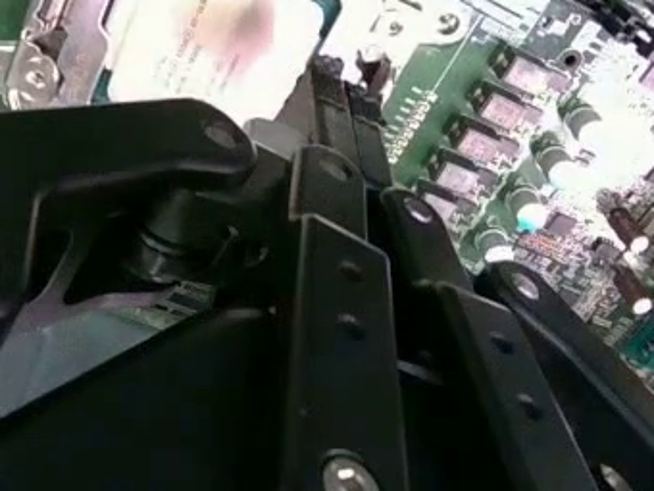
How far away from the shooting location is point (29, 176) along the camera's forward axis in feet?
0.271

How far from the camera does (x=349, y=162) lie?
0.407 ft

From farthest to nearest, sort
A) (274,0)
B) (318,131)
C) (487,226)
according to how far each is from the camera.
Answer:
(487,226), (274,0), (318,131)

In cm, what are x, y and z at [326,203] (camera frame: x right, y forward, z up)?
(0.0, 10.9, 0.6)

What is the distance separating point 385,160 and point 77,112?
0.060 metres

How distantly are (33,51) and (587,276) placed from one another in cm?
16.1

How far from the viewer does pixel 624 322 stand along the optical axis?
0.774 feet

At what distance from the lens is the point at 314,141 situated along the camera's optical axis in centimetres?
13.5

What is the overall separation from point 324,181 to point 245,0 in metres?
0.066

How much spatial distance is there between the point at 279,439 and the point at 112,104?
0.182 ft

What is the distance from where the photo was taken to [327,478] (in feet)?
0.215

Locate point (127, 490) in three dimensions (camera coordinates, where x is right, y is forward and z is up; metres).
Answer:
(-0.016, 0.063, -0.020)

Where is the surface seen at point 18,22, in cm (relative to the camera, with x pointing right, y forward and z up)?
(-7.2, 16.9, 5.2)

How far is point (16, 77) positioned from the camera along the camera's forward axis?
0.563 feet

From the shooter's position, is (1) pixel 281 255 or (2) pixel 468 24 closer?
(1) pixel 281 255

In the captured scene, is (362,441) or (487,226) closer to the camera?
(362,441)

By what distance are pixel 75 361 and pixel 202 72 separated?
87mm

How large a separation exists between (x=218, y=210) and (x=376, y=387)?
0.130 feet

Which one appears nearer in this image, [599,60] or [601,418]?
[601,418]

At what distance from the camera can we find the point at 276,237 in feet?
0.342

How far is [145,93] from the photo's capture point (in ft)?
0.568

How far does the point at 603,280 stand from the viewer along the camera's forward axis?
226 millimetres

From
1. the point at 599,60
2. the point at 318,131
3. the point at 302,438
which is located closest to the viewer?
the point at 302,438
